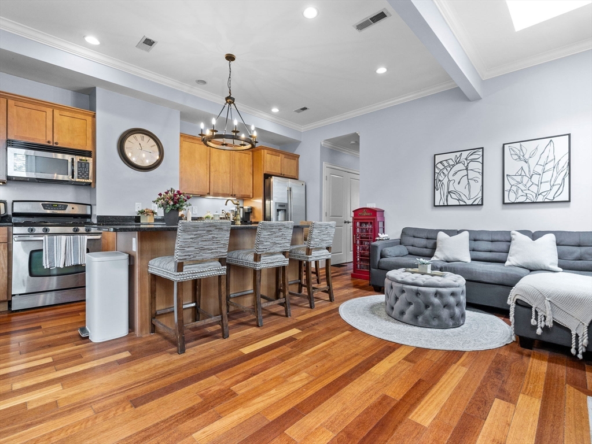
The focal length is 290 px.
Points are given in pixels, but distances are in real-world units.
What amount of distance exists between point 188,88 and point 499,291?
4.94 metres

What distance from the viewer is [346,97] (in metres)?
4.84

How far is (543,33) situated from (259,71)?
10.8 feet

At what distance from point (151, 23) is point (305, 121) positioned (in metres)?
3.43

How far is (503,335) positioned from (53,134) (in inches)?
215

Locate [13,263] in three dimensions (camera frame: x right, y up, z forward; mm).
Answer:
(-3071, -450, 3111)

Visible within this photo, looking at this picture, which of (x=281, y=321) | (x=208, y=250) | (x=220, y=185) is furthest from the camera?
(x=220, y=185)

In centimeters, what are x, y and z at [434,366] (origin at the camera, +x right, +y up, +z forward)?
(97, -101, 201)

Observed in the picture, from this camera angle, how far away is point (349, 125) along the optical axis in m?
5.56

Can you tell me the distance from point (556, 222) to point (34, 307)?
6.17 meters

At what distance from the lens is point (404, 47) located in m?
3.39

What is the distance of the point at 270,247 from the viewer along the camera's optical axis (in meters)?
2.79

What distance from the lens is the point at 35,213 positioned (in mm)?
3605

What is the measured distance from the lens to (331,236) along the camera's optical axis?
3.49 m

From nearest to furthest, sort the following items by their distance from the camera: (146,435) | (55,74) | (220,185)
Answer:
1. (146,435)
2. (55,74)
3. (220,185)

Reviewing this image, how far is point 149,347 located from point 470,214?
423 centimetres

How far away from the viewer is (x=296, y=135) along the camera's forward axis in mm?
6273

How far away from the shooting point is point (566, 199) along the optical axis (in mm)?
3363

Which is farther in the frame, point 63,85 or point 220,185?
point 220,185

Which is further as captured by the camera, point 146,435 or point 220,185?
point 220,185

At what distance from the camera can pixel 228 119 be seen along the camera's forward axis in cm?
513

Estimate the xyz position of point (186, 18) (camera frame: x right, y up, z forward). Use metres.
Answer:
(-1.12, 2.07, 2.91)

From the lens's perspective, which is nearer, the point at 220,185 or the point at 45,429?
the point at 45,429
